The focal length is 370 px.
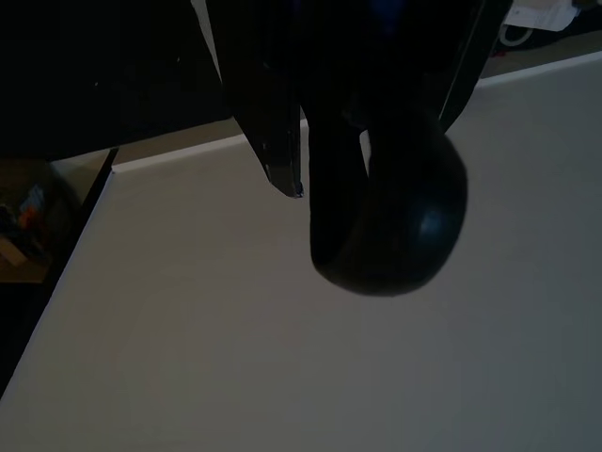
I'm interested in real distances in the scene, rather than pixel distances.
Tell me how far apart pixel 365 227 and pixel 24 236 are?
3.315 ft

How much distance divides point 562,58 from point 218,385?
779 mm

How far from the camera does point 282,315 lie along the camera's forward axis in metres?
0.461

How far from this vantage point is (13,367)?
0.498 meters

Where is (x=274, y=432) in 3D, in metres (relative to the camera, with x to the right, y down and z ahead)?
(-0.029, 0.204, 0.379)

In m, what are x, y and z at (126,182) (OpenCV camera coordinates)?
(-0.351, -0.099, 0.739)

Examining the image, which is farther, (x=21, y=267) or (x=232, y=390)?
(x=21, y=267)

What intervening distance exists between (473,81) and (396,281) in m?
0.046

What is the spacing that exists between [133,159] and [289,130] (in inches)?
31.11

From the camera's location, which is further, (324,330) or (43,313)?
(43,313)

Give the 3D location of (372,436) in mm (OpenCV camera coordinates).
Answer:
(67, 197, 359)

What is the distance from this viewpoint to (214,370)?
1.426ft

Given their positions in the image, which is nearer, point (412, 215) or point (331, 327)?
point (412, 215)

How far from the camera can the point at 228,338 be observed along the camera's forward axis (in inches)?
18.00

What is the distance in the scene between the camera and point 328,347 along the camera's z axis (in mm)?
423

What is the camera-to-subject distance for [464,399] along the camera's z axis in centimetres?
36.3

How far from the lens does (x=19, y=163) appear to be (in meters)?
0.807

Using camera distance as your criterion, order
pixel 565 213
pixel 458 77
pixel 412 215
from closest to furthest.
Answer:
pixel 412 215
pixel 458 77
pixel 565 213

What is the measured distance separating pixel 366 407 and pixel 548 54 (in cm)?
70.1

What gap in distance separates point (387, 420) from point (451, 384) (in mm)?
74

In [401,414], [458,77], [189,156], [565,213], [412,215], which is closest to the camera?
[412,215]

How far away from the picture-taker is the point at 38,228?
0.809 metres

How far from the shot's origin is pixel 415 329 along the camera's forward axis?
41.7 cm
